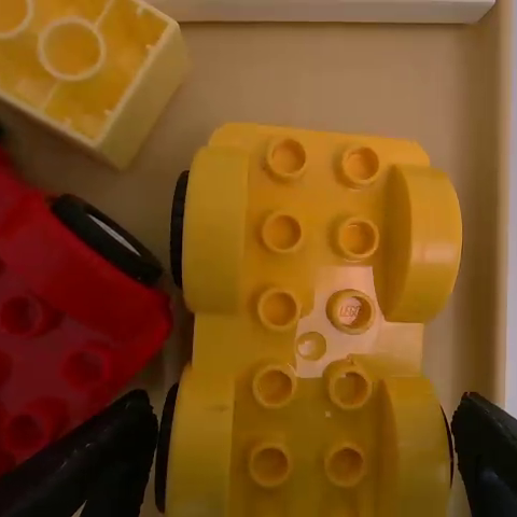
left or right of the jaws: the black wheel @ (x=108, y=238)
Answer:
Should be left.
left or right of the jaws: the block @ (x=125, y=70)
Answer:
Should be left.
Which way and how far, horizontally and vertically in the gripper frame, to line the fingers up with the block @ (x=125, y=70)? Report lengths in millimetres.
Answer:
You'd move 37 millimetres left and 70 millimetres up.
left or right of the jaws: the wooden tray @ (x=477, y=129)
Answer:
Should be right.
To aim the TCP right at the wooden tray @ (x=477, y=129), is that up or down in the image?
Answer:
Up.
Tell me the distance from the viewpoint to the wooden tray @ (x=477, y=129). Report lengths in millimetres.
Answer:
It's 117 millimetres away.
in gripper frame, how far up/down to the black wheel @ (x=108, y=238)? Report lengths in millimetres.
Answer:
Move 40 millimetres up.
